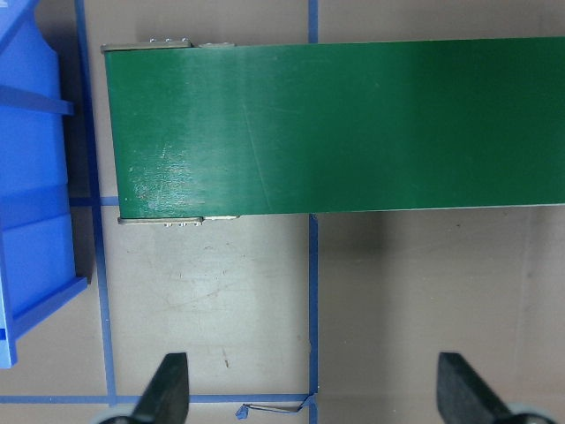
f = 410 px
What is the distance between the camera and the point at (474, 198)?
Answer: 38.0 cm.
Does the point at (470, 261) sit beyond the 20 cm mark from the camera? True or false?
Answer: True.
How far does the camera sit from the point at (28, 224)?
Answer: 37.2 cm.
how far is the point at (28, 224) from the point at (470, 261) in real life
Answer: 45.4 cm.
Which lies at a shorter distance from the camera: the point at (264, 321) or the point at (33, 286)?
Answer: The point at (33, 286).
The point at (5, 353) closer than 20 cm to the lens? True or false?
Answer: False.
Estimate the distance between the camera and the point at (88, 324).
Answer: 47.4 cm.
